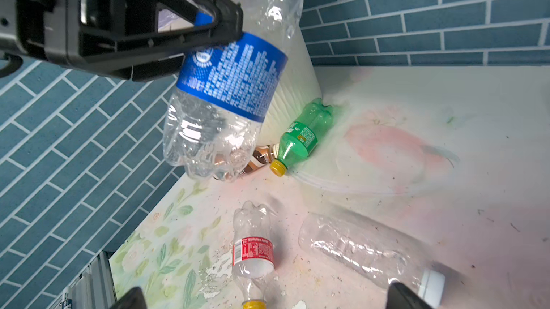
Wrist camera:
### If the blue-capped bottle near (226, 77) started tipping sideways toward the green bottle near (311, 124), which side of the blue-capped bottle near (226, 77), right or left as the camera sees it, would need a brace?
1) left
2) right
2

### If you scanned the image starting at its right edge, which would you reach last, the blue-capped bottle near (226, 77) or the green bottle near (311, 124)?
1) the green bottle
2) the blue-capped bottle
2

